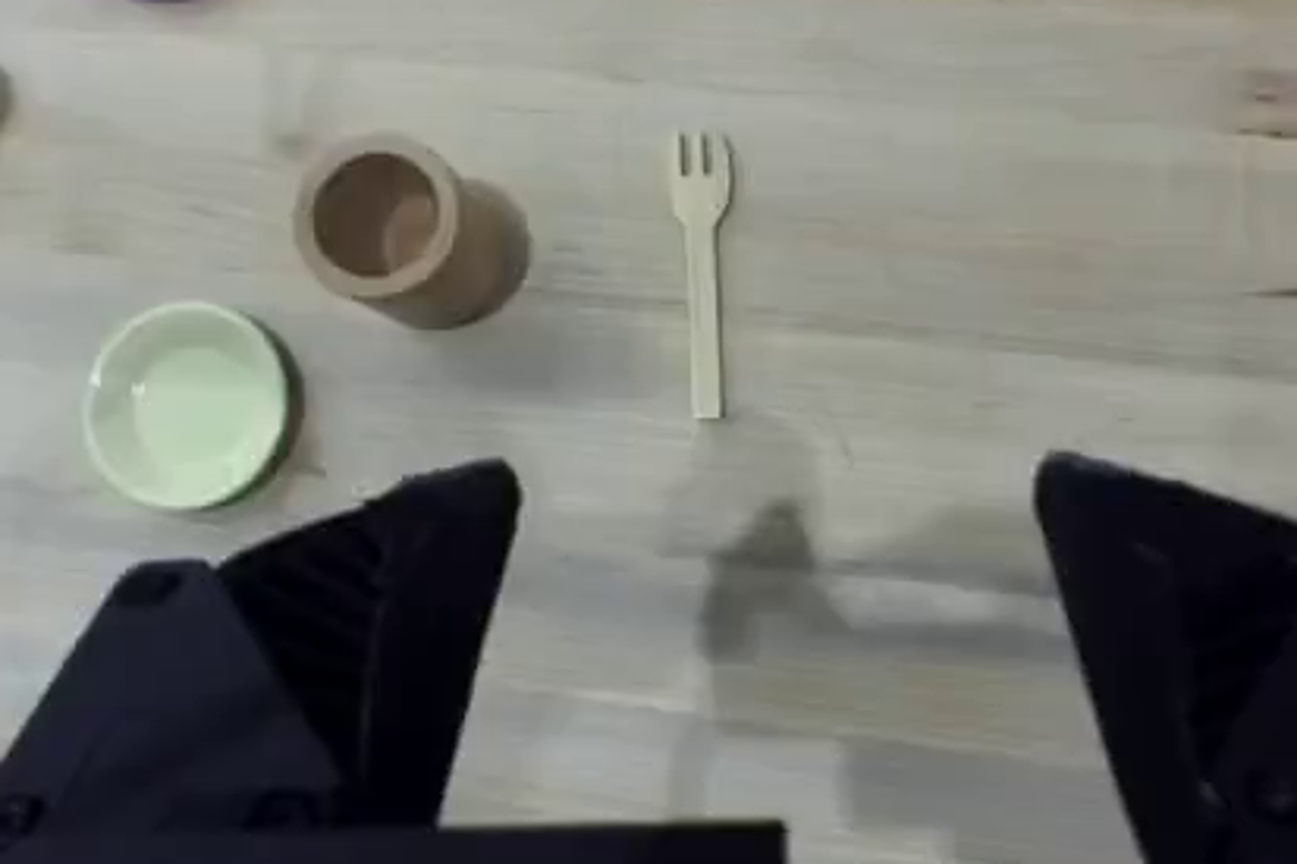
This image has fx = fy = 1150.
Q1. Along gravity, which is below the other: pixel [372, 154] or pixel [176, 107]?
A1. Of pixel [372, 154] and pixel [176, 107], pixel [176, 107] is lower.

